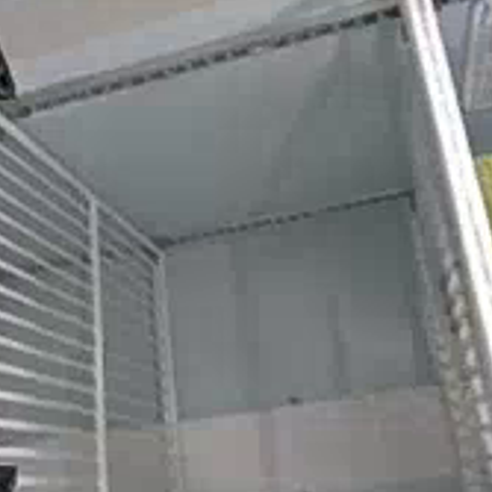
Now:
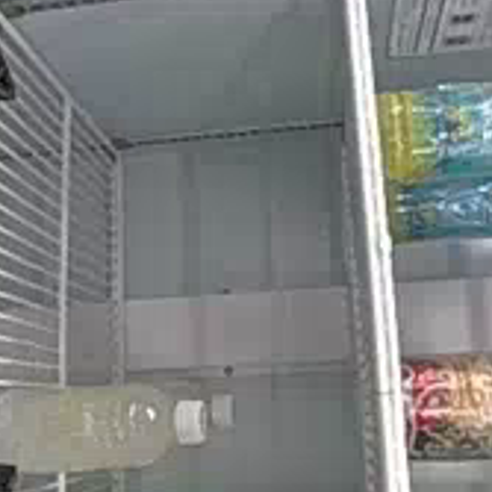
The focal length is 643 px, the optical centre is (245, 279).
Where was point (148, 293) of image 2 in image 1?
[206, 409]
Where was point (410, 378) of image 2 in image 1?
out of view
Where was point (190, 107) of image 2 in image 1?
[233, 195]
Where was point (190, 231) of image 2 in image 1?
[246, 332]
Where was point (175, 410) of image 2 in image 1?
out of view
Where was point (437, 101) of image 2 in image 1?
out of view
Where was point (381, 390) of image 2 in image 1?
out of view
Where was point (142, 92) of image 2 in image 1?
[178, 185]
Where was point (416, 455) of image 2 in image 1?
out of view
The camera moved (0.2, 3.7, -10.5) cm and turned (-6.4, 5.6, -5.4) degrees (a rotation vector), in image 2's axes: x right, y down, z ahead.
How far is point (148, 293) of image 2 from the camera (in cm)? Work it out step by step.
In image 1: (206, 409)
Lens distortion: small
With the camera's turn undone = (206, 409) rotated by (6.4, -5.6, 5.4) degrees = (135, 330)
Parallax in y = 330 - 293 = 37 px
Pixels from centre = 330 - 279 = 51 px
Depth = (focal length × move down - pixels from centre × move ahead) / parallax = (643 × 3.7 - 51 × (-10.5)) / 37 = (2379.1 - (-535.5)) / 37 = 2914.6 / 37 = 78.8 cm
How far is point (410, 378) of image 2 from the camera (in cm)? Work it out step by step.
In image 1: out of view, so can't triangulate
Depth by eye ≈ 40.7 cm
